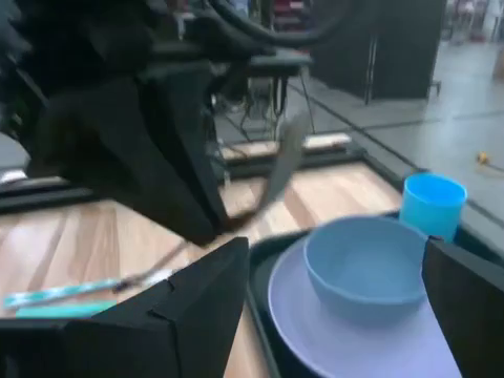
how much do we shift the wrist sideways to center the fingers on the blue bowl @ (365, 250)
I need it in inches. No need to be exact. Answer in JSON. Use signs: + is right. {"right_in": 3}
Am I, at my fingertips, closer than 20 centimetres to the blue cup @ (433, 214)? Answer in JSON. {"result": false}
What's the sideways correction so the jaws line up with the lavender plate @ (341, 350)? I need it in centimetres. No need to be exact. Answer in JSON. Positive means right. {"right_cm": 3}
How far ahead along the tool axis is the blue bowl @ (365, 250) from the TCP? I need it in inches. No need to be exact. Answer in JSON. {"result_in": 12}
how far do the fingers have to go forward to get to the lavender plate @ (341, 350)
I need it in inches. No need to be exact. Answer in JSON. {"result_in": 7}
